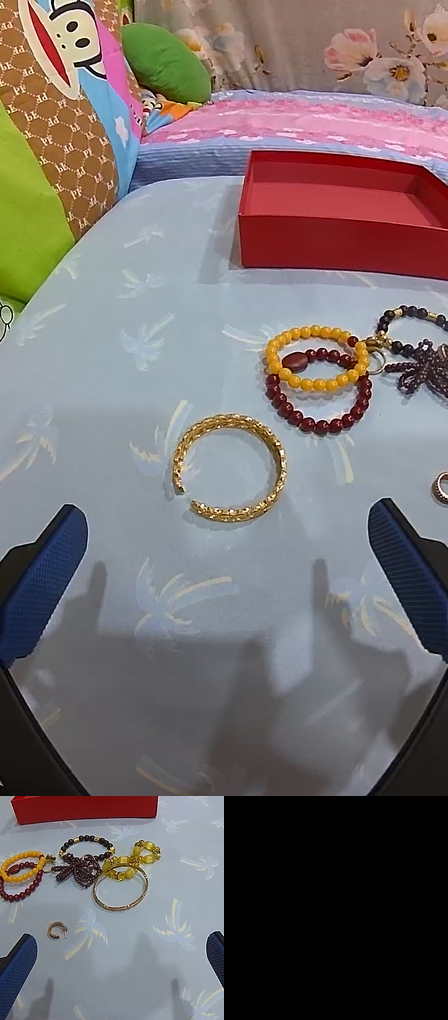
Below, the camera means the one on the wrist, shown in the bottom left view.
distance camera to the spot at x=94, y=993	168 mm
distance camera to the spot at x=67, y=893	233 mm
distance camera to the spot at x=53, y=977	178 mm
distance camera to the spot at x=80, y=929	205 mm
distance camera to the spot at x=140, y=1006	159 mm
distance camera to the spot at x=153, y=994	163 mm
